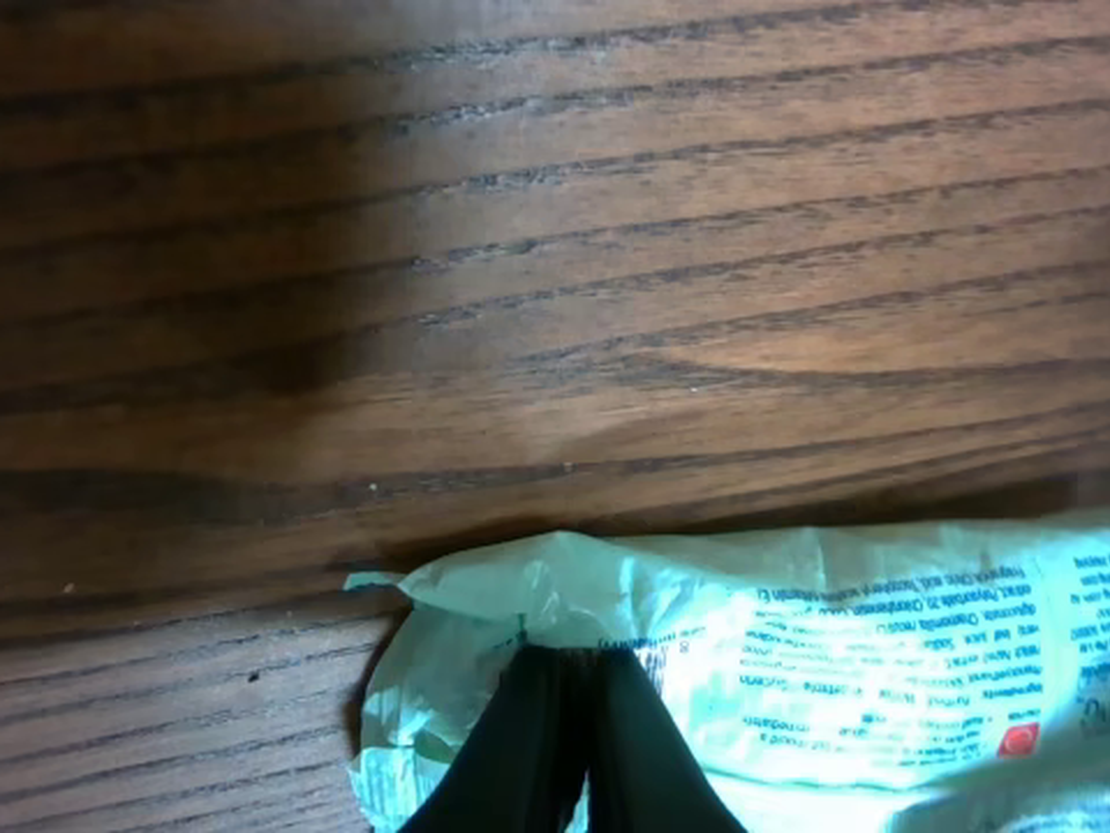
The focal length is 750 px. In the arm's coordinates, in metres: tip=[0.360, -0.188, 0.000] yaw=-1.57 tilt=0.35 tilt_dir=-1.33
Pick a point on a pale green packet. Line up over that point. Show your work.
Pale green packet: pixel (912, 667)
Going straight down, the gripper lands at: (528, 631)
Offset right in the image ≈ 0.049 m
Offset up in the image ≈ -0.003 m
Image right, in the arm's axes = (cos(yaw), sin(yaw)) = (cos(-1.57), sin(-1.57)) = (0.001, -1.000)
Image up, in the arm's axes = (-sin(yaw), cos(yaw)) = (1.000, 0.001)
Move = offset right · image right + offset up · image up = 0.049 · (0.001, -1.000) + (-0.003) · (1.000, 0.001) = (-0.003, -0.049) m
Target = tip + move = (0.360, -0.188) + (-0.003, -0.049) = (0.357, -0.237) m
Length of the move = √((-0.003)² + (-0.049)²) = 0.049 m
Lined up already (within 0.02 m)? 0.049 ≥ 0.02, so no
